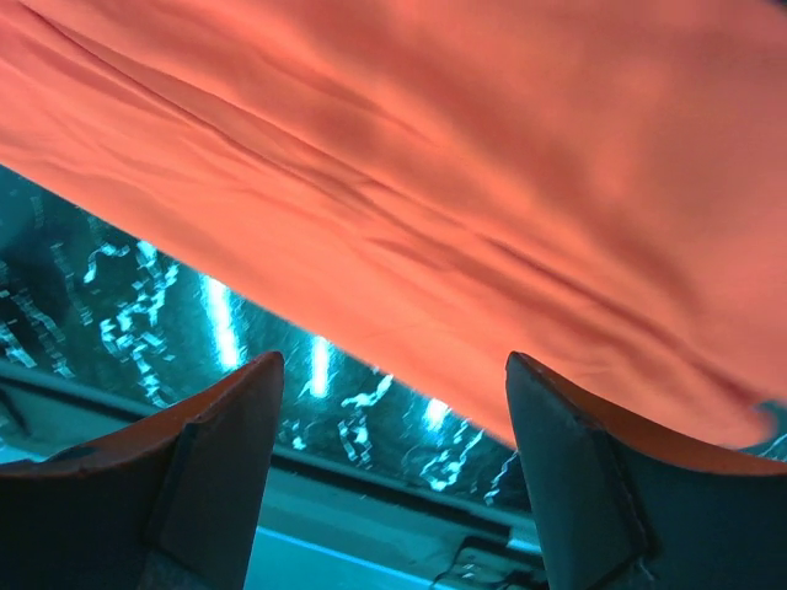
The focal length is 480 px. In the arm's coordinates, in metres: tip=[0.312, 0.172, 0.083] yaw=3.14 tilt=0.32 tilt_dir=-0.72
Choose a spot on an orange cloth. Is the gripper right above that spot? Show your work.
Orange cloth: pixel (451, 184)
Spot straight below the gripper: (436, 241)
Gap right in the image ≈ 0.006 m
Gap up in the image ≈ 0.028 m
Image right, in the arm's axes = (cos(yaw), sin(yaw)) = (cos(3.14), sin(3.14)) = (-1.000, 0.002)
Image up, in the arm's axes = (-sin(yaw), cos(yaw)) = (-0.002, -1.000)
Move = gap right × image right + gap up × image up = 0.006 × (-1.000, 0.002) + 0.028 × (-0.002, -1.000) = (-0.006, -0.028) m
Goal = tip + move = (0.312, 0.172) + (-0.006, -0.028) = (0.306, 0.144) m
Distance to move = √((-0.006)² + (-0.028)²) = 0.029 m
Lined up (within 0.02 m)? 0.029 ≥ 0.02, so no
